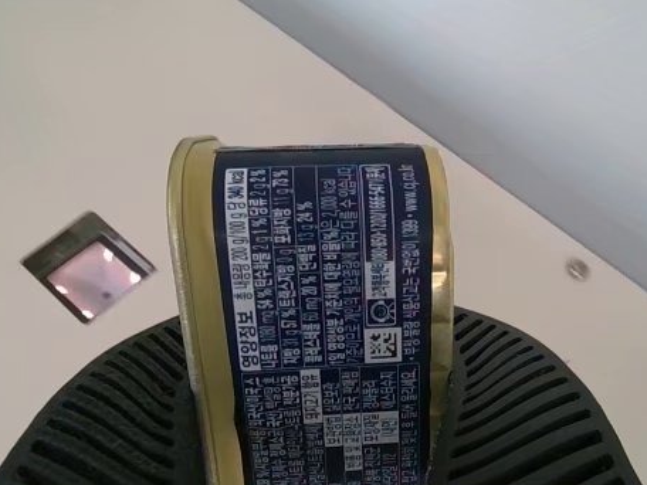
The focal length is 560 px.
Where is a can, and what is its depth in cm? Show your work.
Position in the image: (328, 360)
Edge pixels: (188, 360), (453, 335)
Span in the image = sqrt((453 - 188)**2 + (360 - 335)**2) = 266 px
Actual span ~ 4.6 cm
Distance = focal length * actual span / span in the image = 560 * 4.6 / 266 = 9.7 cm
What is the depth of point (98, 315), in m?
0.32
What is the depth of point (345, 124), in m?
0.40
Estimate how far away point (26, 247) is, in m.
0.34
